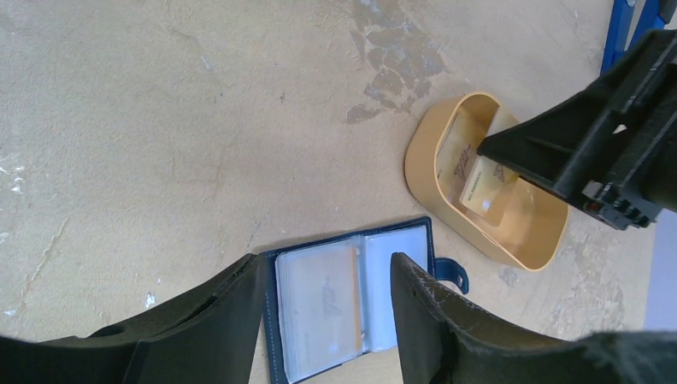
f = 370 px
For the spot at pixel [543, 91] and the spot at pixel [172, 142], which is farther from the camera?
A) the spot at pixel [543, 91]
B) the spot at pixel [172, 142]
A) the spot at pixel [543, 91]
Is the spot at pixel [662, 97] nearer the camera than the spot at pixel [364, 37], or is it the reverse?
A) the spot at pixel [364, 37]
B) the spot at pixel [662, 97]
B) the spot at pixel [662, 97]
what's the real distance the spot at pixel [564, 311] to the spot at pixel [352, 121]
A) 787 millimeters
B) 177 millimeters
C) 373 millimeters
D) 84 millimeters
C) 373 millimeters
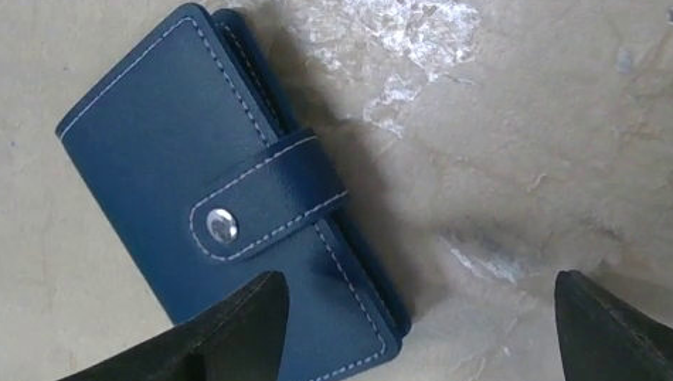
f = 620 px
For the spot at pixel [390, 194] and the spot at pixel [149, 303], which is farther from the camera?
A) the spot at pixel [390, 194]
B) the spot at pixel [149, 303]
B) the spot at pixel [149, 303]
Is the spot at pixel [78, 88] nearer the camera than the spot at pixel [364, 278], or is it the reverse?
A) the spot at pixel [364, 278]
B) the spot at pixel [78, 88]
A) the spot at pixel [364, 278]
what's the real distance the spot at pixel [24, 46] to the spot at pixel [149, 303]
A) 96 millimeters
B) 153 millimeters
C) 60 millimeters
A) 96 millimeters
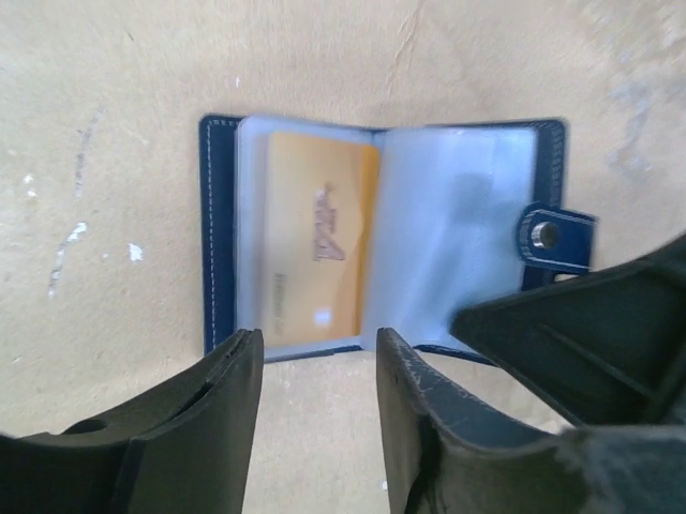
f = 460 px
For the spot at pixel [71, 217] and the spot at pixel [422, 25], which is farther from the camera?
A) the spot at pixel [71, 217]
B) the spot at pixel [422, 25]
B) the spot at pixel [422, 25]
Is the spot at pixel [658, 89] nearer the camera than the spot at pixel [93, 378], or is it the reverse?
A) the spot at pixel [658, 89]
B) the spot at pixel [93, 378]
B) the spot at pixel [93, 378]
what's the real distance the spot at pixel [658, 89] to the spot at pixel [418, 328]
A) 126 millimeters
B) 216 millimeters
B) 216 millimeters
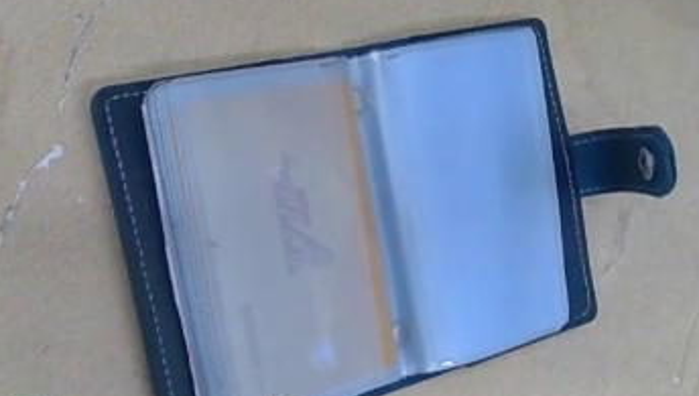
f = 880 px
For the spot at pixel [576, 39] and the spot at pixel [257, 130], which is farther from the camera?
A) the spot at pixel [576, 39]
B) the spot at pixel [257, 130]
A) the spot at pixel [576, 39]
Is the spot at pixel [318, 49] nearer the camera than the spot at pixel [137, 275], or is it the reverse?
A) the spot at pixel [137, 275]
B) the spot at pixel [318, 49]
A) the spot at pixel [137, 275]
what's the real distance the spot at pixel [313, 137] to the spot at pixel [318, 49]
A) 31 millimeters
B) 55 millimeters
A) 31 millimeters
